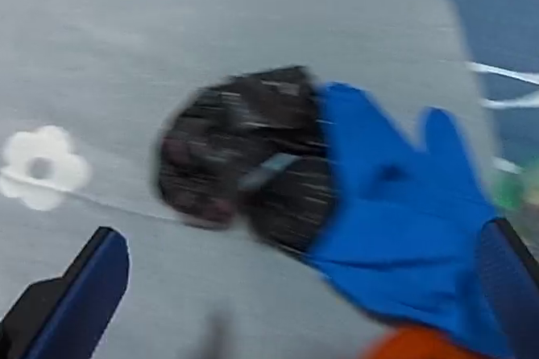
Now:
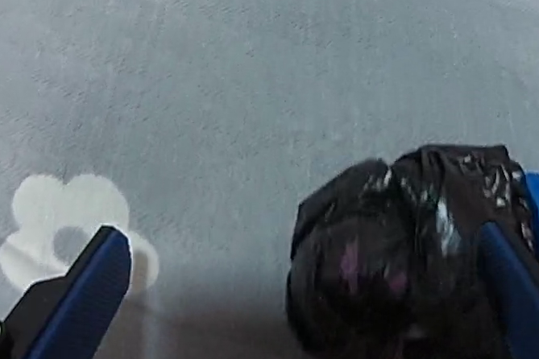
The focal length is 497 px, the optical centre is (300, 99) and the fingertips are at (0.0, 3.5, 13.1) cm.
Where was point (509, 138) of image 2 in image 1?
[335, 67]
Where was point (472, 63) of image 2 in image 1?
[312, 25]
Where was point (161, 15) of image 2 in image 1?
[89, 34]
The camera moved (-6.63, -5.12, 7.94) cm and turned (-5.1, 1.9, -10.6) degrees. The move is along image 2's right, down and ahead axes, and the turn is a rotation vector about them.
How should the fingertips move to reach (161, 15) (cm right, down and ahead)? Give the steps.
Same point in image 1: (89, 34)
Lens distortion: too large to triangulate
Depth by eye ≈ 17.6 cm
Right of the camera ≈ -5.1 cm
Down from the camera ≈ -3.1 cm
Offset = (right, down, depth) − fingertips = (-5.1, -3.1, 17.6) − (0.0, 3.5, 13.1) = (-5.1, -6.6, 4.5) cm
Between the fingers? no
